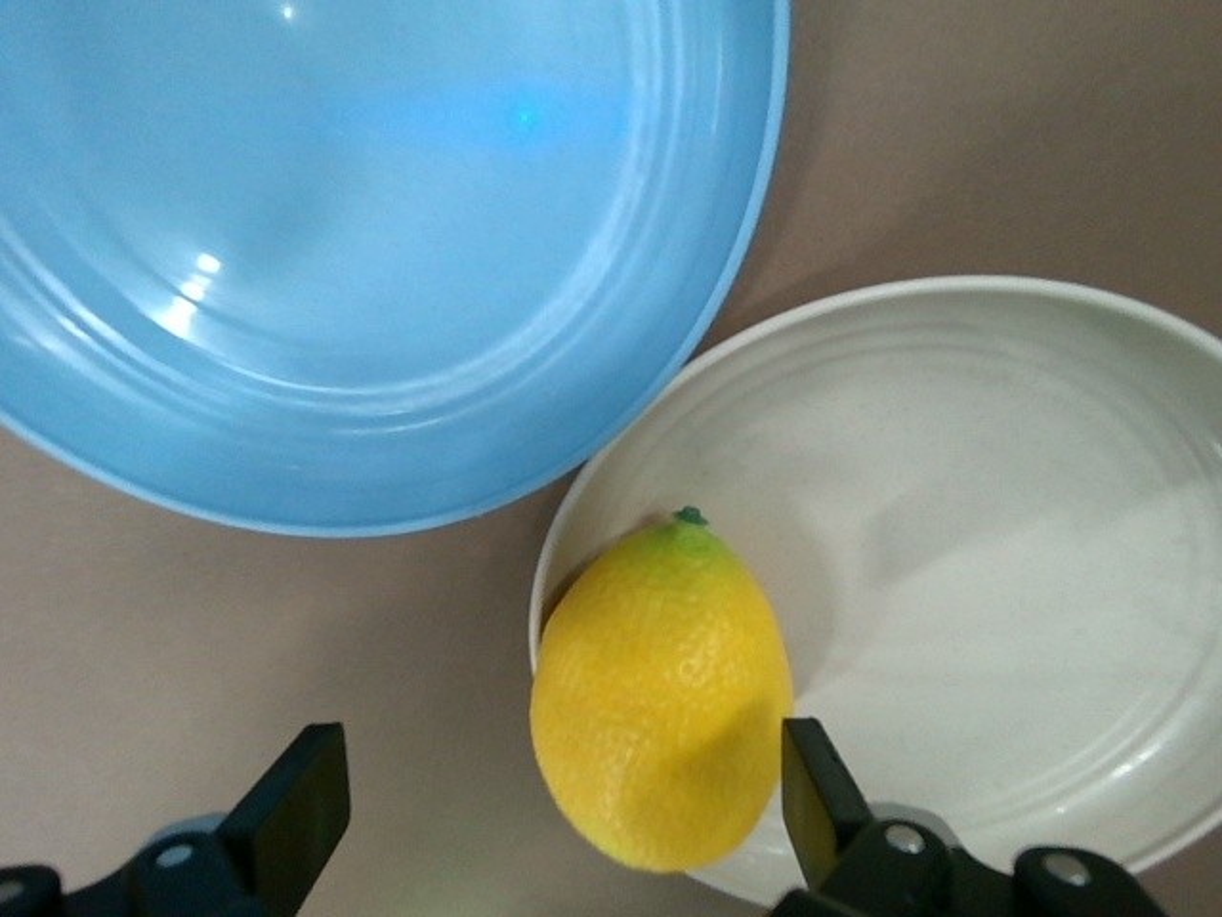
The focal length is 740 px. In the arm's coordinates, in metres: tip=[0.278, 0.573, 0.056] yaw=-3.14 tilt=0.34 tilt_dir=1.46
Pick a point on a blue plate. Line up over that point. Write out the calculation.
Blue plate: at (380, 251)
Where the gripper would land: (569, 705)
Error right in the image ≈ -0.043 m
Error up in the image ≈ 0.095 m
Image right, in the arm's axes = (cos(yaw), sin(yaw)) = (cos(-3.14), sin(-3.14)) = (-1.000, -0.002)
Image up, in the arm's axes = (-sin(yaw), cos(yaw)) = (0.002, -1.000)
Move = error right × image right + error up × image up = -0.043 × (-1.000, -0.002) + 0.095 × (0.002, -1.000) = (0.043, -0.095) m
New position = tip + move = (0.278, 0.573) + (0.043, -0.095) = (0.321, 0.478) m
Length of the move = √(0.043² + (-0.095)²) = 0.104 m
Lined up to begin with (within 0.02 m)? 0.104 ≥ 0.02, so no
